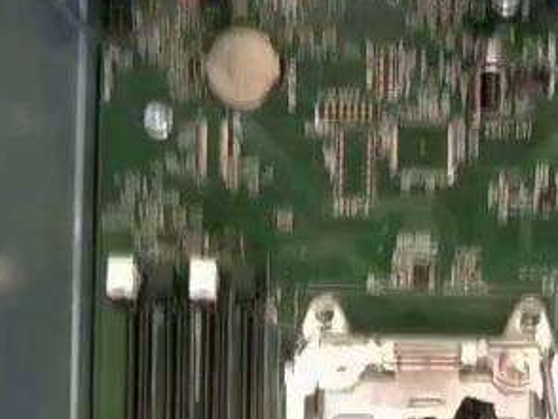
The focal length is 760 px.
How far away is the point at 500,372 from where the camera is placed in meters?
0.199

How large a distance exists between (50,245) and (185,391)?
5.3 centimetres

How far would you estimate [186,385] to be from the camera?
0.702 feet

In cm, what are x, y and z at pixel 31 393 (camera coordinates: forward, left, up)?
(19.1, 5.7, -4.3)

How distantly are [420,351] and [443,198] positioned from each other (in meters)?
0.042

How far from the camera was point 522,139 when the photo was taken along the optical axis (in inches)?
7.83

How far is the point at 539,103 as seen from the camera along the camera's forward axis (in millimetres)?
197

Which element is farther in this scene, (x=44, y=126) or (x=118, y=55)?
(x=118, y=55)

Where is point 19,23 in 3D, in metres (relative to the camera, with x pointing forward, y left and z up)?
(0.175, 0.057, 0.042)

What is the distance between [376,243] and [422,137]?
3.2cm

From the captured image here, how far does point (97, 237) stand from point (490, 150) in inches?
4.34

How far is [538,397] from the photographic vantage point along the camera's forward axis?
0.655 ft

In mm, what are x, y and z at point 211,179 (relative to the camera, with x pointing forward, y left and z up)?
(211, 18, 9)

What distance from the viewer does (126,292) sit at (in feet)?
0.653

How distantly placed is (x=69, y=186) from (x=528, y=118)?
0.124 m

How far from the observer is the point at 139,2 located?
0.210 meters

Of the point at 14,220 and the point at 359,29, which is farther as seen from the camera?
the point at 359,29

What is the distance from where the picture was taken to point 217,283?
0.197m

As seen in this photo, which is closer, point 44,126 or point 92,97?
point 44,126

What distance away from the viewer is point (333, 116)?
206mm

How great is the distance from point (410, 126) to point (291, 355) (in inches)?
2.77
